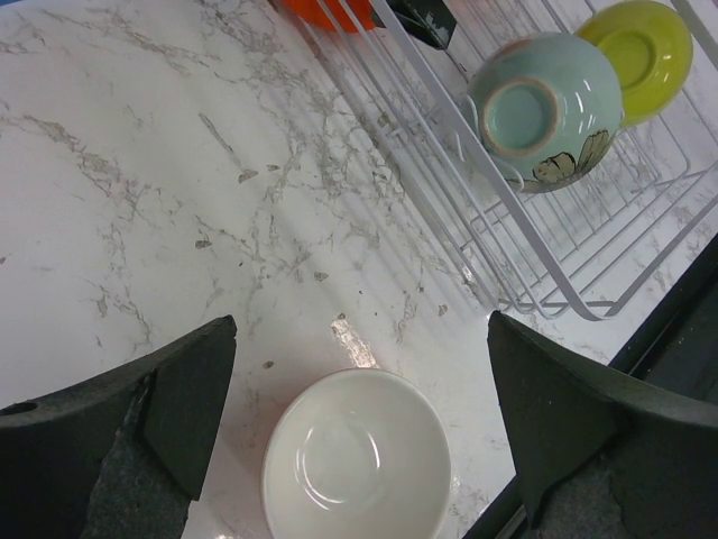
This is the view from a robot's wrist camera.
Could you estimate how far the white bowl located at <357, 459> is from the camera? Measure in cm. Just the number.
30.4
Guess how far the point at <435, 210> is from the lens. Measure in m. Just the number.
0.378
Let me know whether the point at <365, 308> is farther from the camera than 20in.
No.
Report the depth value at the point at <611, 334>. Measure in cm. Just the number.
41.7
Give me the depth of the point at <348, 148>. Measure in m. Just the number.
0.362
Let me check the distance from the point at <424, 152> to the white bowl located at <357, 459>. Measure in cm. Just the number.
25.7
